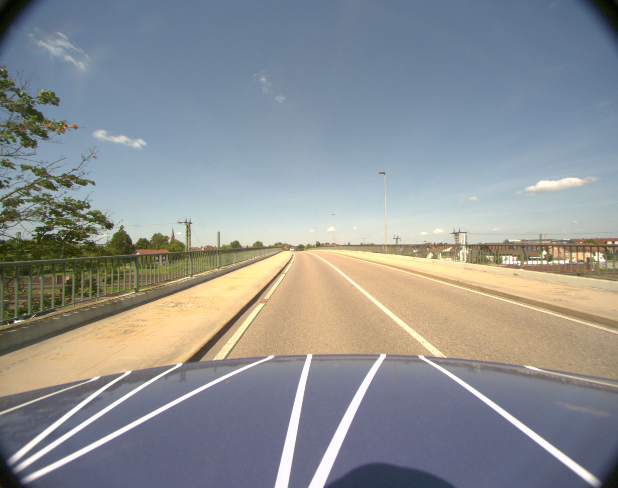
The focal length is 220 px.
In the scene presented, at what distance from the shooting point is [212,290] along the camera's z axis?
291 inches

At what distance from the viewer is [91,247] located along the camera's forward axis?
21.6 feet

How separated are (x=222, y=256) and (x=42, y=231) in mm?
5702

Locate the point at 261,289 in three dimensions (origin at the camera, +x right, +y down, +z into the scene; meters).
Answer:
(-1.72, 1.50, 7.61)

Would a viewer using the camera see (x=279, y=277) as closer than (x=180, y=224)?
Yes

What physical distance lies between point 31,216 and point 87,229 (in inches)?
72.6

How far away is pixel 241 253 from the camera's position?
13823 millimetres

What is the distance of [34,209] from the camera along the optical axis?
5025mm

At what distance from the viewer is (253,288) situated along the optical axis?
24.9 feet

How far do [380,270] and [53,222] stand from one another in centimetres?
1269

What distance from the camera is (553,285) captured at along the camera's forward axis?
6.60 meters

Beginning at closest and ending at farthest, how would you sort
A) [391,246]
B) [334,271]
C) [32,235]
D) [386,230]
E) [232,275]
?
[32,235] < [232,275] < [334,271] < [391,246] < [386,230]

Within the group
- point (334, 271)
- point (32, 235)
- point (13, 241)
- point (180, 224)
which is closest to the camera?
point (13, 241)

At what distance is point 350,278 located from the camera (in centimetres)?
1007

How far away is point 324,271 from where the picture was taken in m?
12.7

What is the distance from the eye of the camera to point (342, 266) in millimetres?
15064

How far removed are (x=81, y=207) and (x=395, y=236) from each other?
57.5 metres

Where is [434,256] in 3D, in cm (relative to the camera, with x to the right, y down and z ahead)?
(761, 63, 1335)

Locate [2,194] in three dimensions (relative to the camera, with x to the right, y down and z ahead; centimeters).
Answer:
(-640, -107, 451)

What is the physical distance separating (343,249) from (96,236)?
36090 mm

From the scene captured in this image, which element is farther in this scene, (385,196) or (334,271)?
(385,196)

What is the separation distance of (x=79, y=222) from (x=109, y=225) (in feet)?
4.97
